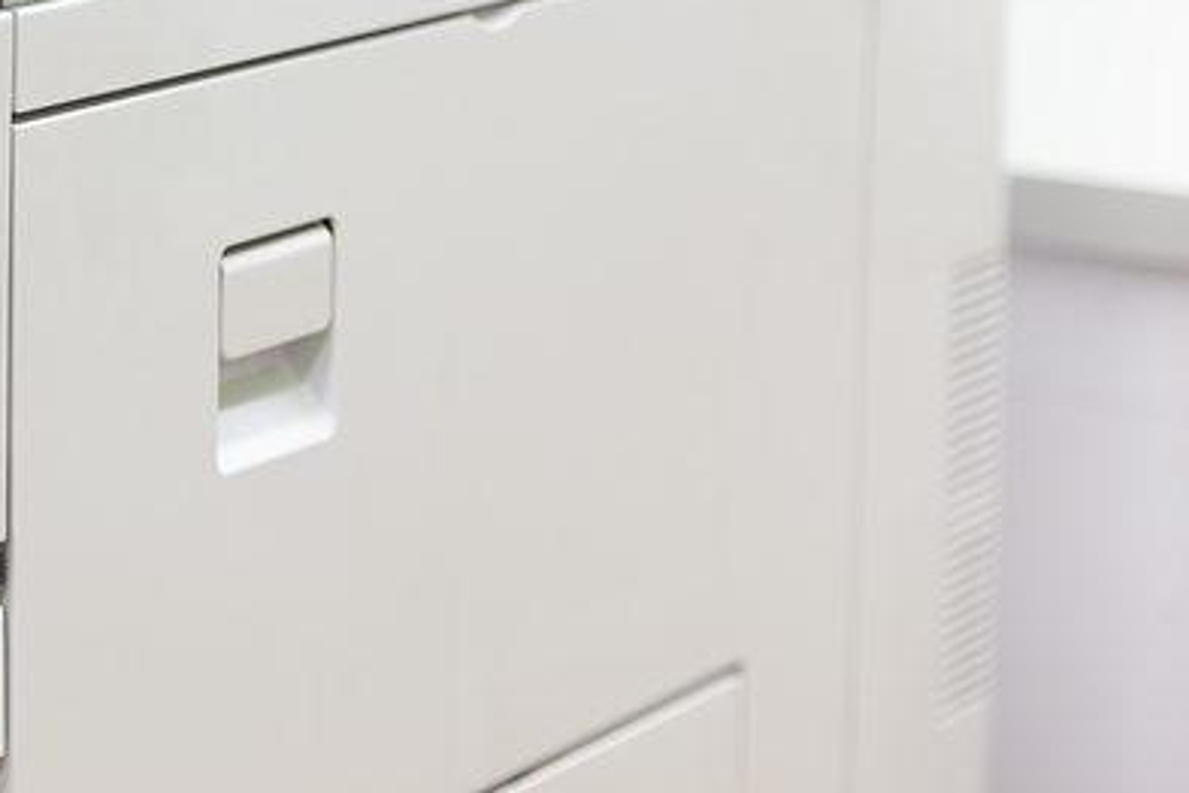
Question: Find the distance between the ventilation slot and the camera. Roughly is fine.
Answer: about 1.7 m

